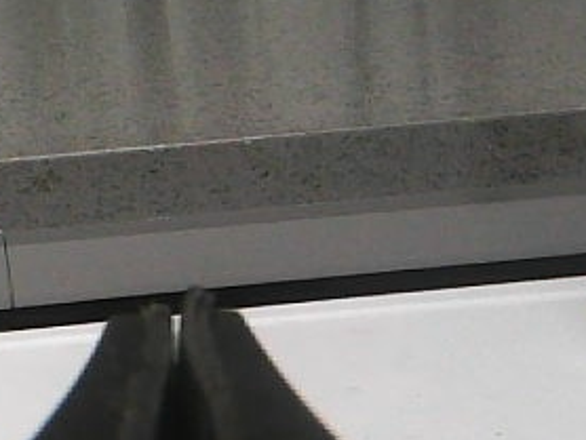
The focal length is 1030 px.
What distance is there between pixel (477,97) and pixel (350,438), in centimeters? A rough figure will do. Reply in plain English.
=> The estimated distance from pixel (350,438) to pixel (477,97) is 20 centimeters.
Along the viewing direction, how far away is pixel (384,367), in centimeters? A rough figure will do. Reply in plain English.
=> From where the picture was taken, pixel (384,367) is about 50 centimeters away.
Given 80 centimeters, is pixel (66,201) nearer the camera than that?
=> Yes
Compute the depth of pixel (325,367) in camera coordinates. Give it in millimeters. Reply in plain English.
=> Pixel (325,367) appears at a camera distance of 504 millimeters.
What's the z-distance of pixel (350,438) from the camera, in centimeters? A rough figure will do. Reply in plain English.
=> Seen from the camera, pixel (350,438) lies at a depth of 45 centimeters.
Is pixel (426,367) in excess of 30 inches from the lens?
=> No
